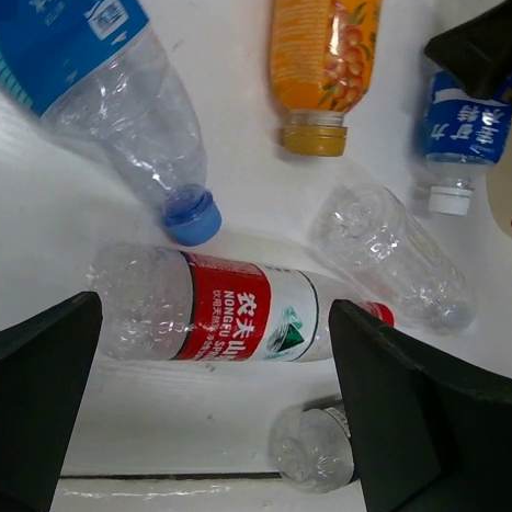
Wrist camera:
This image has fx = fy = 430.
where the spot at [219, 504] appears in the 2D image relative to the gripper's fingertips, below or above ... below
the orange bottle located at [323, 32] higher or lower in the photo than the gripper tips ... higher
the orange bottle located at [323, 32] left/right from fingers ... 0.057 metres to the right
